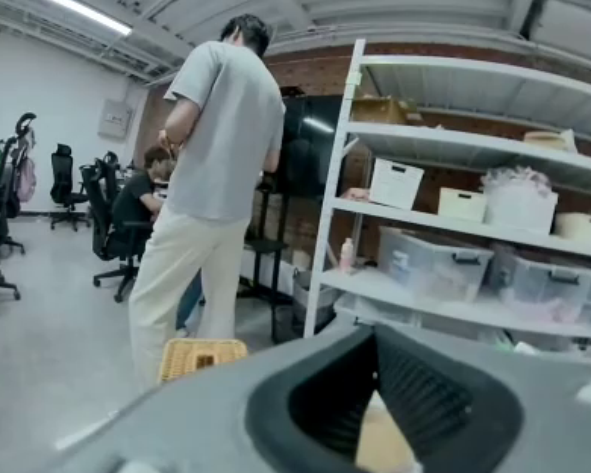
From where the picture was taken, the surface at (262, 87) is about 0.81 metres away.
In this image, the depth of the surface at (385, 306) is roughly 1.28 metres.
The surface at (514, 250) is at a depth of 1.04 metres.
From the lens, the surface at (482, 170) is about 1.16 metres away.
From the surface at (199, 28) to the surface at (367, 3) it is 2.11 metres.
